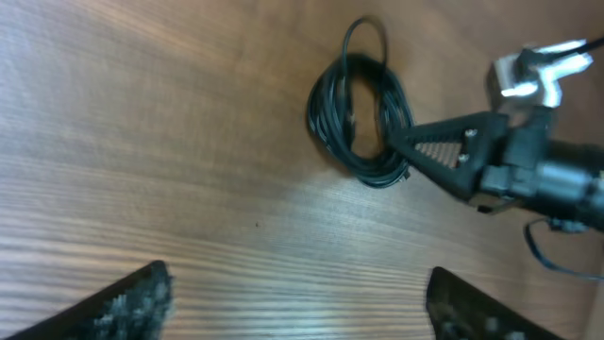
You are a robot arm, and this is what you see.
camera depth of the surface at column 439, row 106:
34.5 centimeters
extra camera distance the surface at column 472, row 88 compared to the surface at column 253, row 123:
13.5 centimeters
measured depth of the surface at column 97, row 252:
19.6 centimeters
